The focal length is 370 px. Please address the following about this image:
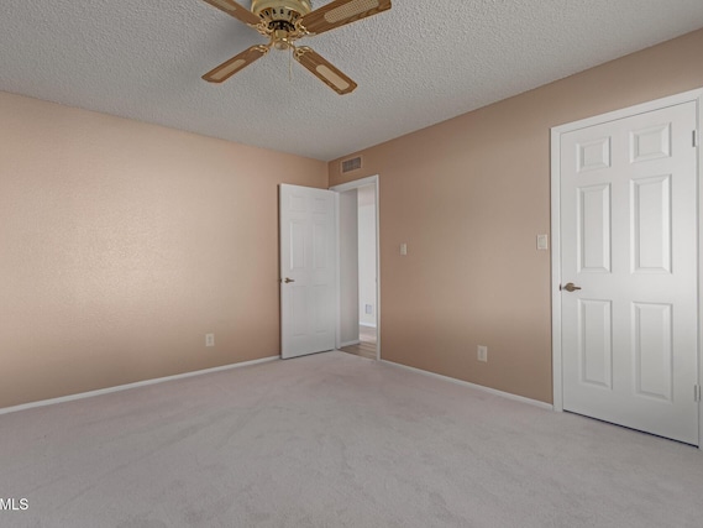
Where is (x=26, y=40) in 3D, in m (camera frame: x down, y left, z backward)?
(-1.33, 1.93, -2.14)

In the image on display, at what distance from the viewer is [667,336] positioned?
2.43 metres

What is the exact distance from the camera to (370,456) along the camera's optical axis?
2170 mm

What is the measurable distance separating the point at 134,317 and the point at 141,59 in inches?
85.8

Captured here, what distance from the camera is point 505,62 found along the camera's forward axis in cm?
259

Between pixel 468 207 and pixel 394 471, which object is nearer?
pixel 394 471

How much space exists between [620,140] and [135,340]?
4186 millimetres

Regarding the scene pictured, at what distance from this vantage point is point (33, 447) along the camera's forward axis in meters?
2.23

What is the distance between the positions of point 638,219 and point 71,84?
4.07 m

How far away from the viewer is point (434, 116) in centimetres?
354

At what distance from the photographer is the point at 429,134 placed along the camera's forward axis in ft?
12.4

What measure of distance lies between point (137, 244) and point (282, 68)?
2.10m

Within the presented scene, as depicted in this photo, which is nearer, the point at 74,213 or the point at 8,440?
the point at 8,440

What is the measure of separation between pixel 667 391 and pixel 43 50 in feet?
14.5

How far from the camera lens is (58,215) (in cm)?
299

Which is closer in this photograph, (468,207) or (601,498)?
(601,498)

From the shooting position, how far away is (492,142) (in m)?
3.28

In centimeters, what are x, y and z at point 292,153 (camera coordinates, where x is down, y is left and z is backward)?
(-136, 74, -461)

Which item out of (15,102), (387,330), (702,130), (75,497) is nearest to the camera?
(75,497)

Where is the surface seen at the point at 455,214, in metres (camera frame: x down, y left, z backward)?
(-0.47, -0.97, -3.57)

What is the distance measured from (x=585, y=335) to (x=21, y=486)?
3.54 m

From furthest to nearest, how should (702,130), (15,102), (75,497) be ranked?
(15,102) > (702,130) > (75,497)

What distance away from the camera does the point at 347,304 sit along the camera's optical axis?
5221 millimetres
